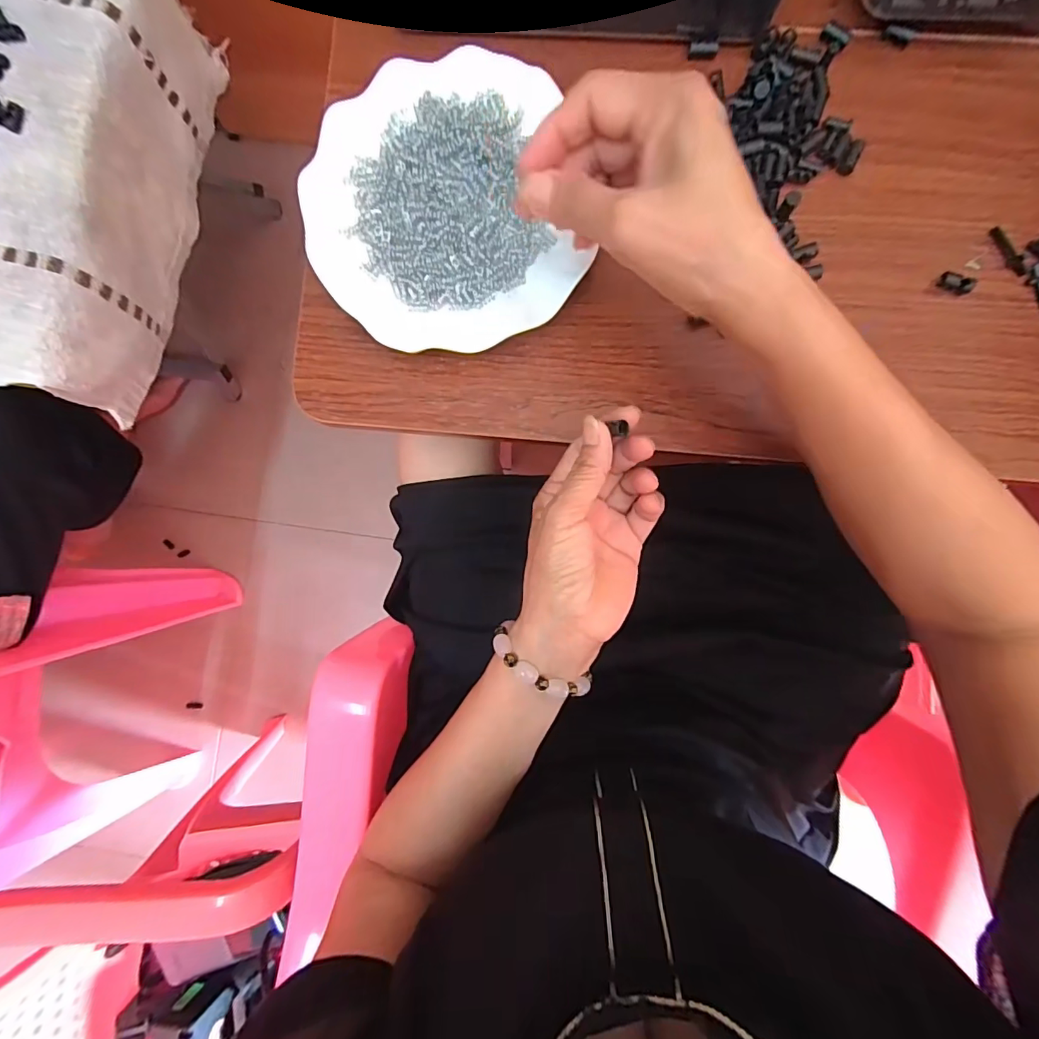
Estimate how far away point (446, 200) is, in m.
0.299
